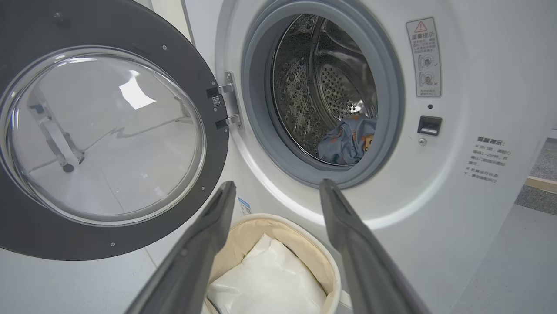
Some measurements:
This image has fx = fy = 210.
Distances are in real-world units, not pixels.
How much distance lies between the point at 144,76 and the point at 345,174, point to point?
40.5 centimetres.
Okay, the point at 133,178 versus the point at 303,256: which one's closer to the camera?
The point at 133,178.
Find the distance between the point at 245,134 and the camera.
56.5 centimetres.
